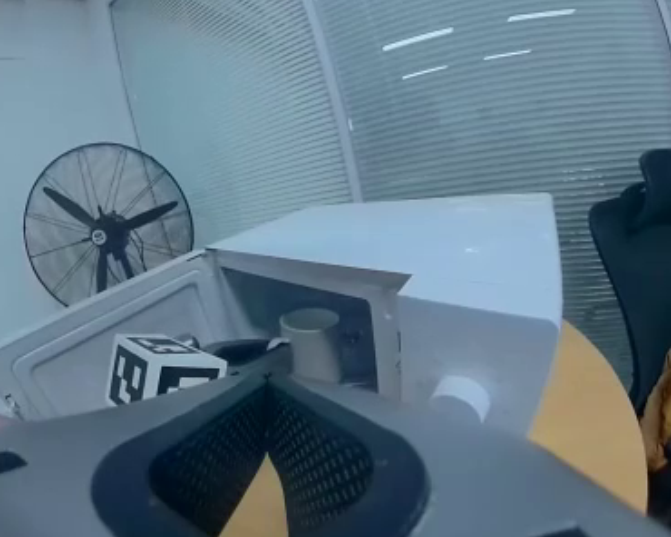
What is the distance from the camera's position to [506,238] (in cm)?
23.3

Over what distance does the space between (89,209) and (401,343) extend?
1234 millimetres

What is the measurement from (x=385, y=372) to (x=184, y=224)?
1.041 metres

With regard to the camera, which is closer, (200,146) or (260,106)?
(260,106)

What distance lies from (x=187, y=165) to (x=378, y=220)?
1071mm

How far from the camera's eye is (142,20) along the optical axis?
2.626 ft

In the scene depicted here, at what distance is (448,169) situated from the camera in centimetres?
77.6

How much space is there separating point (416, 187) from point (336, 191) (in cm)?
25.9

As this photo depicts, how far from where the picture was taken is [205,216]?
114.1cm

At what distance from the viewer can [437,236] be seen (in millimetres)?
271

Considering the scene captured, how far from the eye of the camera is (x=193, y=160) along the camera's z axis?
1040mm

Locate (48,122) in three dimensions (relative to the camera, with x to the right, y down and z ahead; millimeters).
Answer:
(-1387, -718, 765)

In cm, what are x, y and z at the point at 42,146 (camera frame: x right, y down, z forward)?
(-138.7, -58.2, 76.4)

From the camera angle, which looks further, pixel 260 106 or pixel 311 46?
pixel 260 106

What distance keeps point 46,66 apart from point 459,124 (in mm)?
1934

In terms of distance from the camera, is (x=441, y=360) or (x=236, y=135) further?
(x=236, y=135)

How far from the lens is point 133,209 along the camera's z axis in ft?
3.000

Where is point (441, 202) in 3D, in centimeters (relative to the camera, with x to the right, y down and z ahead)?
(16.1, -9.5, 40.7)

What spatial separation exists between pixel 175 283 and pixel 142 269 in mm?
963

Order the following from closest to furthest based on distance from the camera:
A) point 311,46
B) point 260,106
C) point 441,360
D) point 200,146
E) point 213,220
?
point 441,360 < point 311,46 < point 260,106 < point 200,146 < point 213,220

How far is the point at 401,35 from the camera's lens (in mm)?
647

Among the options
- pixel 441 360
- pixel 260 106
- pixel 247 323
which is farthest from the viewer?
pixel 260 106

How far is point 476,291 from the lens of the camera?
16.8cm
